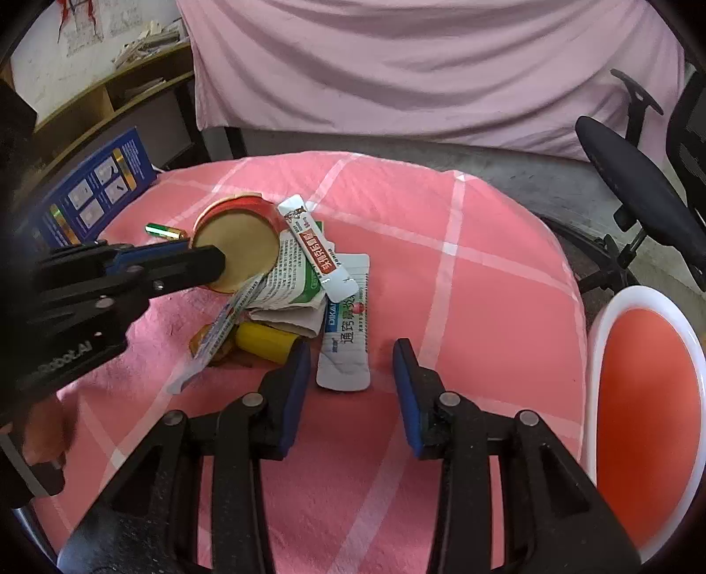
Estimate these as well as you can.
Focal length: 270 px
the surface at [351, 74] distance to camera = 69.4 cm.
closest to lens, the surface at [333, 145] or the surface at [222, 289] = The surface at [222, 289].
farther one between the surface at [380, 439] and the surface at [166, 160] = The surface at [166, 160].
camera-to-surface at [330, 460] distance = 8.9 cm.
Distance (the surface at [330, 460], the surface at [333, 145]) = 113.2 cm.
